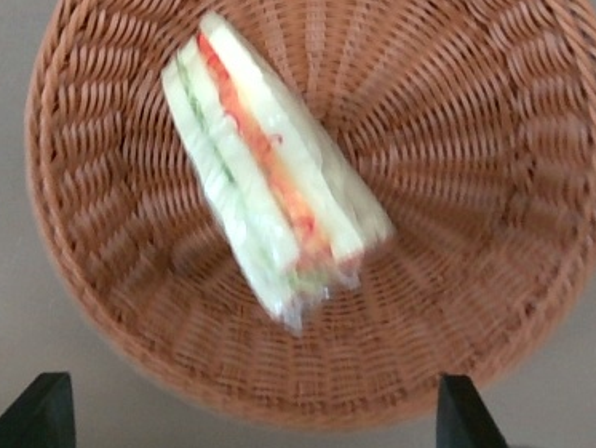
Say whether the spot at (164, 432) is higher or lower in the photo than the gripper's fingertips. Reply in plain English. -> The spot at (164, 432) is lower in the photo.
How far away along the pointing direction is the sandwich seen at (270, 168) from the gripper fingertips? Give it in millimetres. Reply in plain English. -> Along the gripper's pointing direction, the sandwich seen at (270, 168) lies ahead of the fingertips by 103 millimetres.
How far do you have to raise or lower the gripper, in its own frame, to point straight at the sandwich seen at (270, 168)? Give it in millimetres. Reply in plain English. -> The up/down move of the end effector in its own frame that lines it up with the sandwich seen at (270, 168) is 42 millimetres up.
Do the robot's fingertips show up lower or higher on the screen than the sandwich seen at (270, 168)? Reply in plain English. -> In the shot, the robot's fingertips appear lower than the sandwich seen at (270, 168).
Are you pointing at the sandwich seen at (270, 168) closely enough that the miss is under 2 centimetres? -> no
